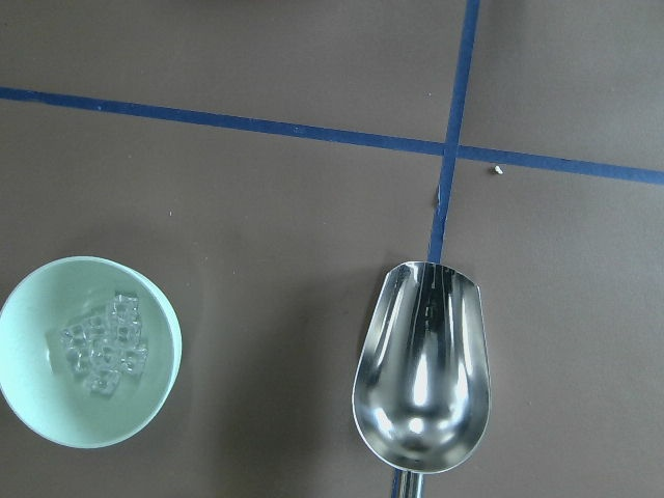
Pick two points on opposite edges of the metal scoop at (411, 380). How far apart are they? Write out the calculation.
Physical size ≈ 9.7 cm
Edges: (355, 380), (489, 380)
Apparent size = 489 - 355 = 134 px
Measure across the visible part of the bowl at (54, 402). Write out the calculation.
Physical size ≈ 13.6 cm
Edges: (90, 256), (90, 447)
Apparent size = 447 - 256 = 191 px
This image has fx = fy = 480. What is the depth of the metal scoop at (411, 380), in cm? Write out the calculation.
Depth = focal length × physical size / apparent size = 480 × 9.7 / 134 = 34.7 cm
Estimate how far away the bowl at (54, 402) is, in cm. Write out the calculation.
Depth = focal length × physical size / apparent size = 480 × 13.6 / 191 = 34.2 cm
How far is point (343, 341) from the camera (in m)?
0.38
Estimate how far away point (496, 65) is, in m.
0.37
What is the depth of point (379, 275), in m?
0.38
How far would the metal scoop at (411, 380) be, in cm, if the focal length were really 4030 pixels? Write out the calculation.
Depth = focal length × physical size / apparent size = 4030 × 9.7 / 134 = 291.7 cm
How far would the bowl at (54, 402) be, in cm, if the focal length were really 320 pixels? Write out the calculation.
Depth = focal length × physical size / apparent size = 320 × 13.6 / 191 = 22.8 cm
